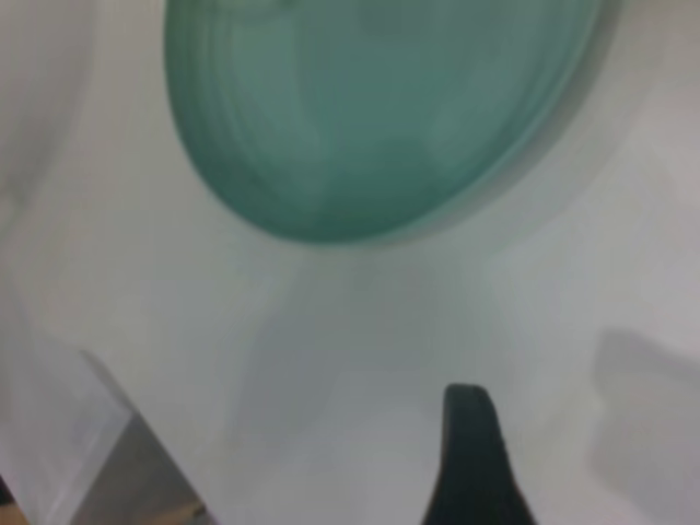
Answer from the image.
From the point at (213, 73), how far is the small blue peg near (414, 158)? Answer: No small blue peg in view, so I can't say.
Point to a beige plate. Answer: I can't tell, because I don't see any beige plate.
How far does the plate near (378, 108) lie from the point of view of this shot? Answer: That's 28.0cm.
